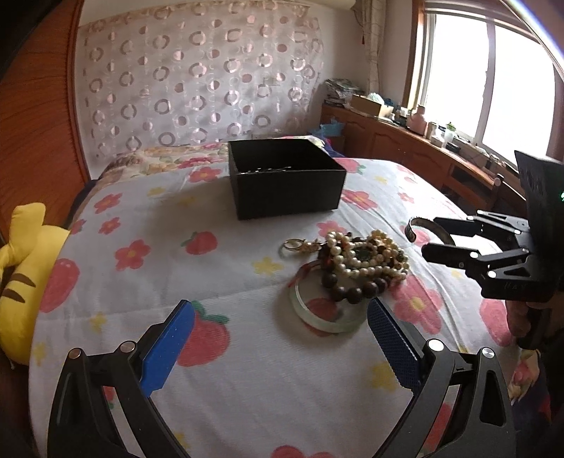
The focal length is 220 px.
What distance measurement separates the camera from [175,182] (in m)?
0.303

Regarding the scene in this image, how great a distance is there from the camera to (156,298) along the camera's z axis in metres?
0.155

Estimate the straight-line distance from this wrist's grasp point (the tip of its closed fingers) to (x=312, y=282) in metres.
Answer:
0.060

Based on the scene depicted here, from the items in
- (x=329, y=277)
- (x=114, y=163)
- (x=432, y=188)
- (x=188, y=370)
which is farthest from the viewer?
(x=114, y=163)

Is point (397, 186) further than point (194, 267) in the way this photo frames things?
Yes

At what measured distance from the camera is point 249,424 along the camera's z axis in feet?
0.312

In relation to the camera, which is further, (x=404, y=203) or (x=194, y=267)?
(x=404, y=203)

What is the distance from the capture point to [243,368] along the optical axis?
0.124 metres

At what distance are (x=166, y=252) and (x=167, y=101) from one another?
1.935m

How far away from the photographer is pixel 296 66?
157.2cm

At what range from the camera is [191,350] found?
0.128 meters

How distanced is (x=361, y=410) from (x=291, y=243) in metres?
0.166

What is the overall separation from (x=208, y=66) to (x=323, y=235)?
197.6 centimetres

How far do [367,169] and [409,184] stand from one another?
9.5cm

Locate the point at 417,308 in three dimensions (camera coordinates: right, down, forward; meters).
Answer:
(0.127, 0.064, 0.166)

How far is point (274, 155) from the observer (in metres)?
0.315

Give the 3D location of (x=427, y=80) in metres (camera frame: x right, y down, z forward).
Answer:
(1.330, -1.454, 1.233)

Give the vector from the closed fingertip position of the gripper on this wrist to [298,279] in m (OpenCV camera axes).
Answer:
(0.014, -0.002, 0.046)

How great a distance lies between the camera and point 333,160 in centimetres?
25.8

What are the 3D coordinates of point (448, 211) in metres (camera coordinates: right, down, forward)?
(0.316, -0.053, 0.321)

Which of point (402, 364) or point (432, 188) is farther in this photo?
point (432, 188)

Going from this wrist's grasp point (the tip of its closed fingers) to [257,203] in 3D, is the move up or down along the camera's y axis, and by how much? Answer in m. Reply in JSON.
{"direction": "up", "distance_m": 0.073}

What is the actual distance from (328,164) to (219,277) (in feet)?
0.643

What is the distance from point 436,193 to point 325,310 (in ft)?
1.297

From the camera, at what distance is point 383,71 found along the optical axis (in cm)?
148.6

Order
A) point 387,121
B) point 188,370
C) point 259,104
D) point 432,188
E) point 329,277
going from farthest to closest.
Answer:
point 259,104 > point 387,121 > point 432,188 > point 329,277 > point 188,370

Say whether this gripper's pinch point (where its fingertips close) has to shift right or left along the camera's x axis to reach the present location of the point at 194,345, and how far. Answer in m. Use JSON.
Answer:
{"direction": "left", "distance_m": 0.061}
